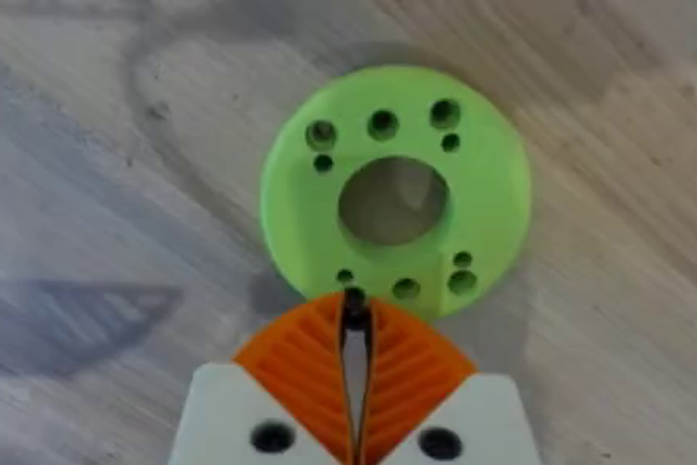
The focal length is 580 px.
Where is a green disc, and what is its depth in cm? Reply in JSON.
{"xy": [392, 111], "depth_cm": 19.2}
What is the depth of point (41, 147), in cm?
20.4
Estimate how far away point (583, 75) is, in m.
0.189
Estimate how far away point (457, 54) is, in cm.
18.8
